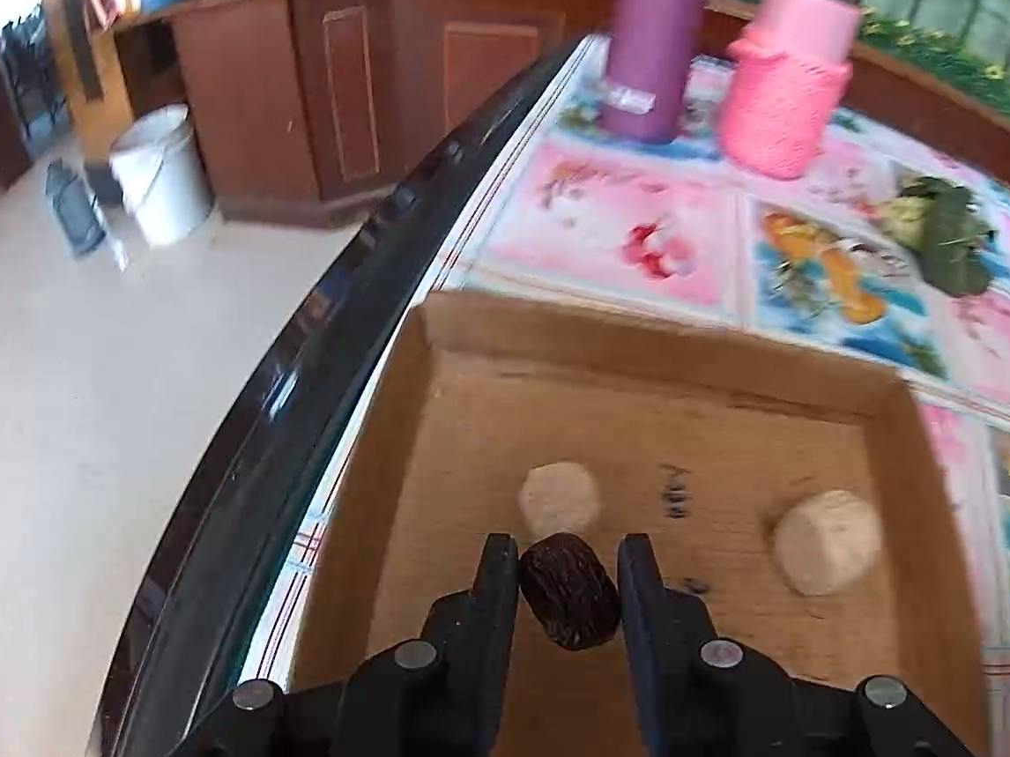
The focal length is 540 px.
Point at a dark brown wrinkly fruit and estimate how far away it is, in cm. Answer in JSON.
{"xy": [563, 579], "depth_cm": 11.7}
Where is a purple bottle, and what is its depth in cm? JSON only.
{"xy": [642, 98], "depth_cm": 33.0}
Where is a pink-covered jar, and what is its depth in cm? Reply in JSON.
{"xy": [793, 55], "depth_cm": 27.2}
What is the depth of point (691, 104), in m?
0.412
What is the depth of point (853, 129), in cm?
41.8
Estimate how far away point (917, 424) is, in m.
0.189
